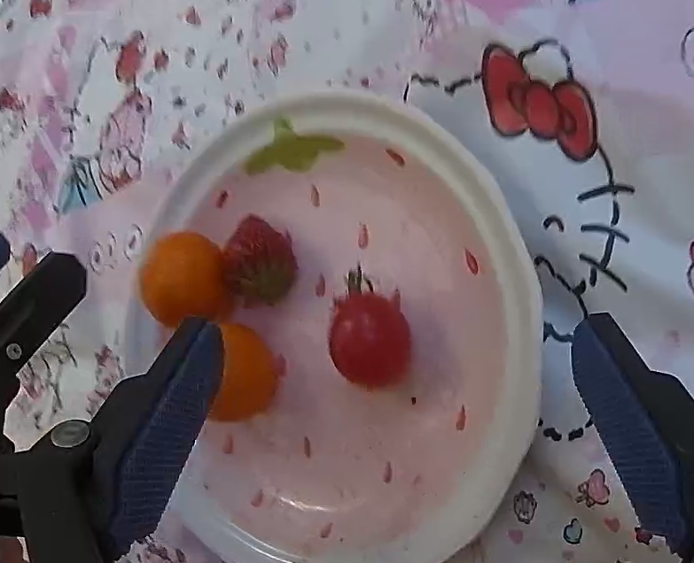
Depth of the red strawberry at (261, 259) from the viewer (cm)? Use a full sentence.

Measured from the camera, the red strawberry at (261, 259) is 22 cm away.

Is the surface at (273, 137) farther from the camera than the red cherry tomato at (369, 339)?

Yep

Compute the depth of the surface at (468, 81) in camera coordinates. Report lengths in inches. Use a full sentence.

The range from the camera to the surface at (468, 81) is 7 in.

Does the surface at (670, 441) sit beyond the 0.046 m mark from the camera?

Yep

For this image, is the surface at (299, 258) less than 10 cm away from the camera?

Nope

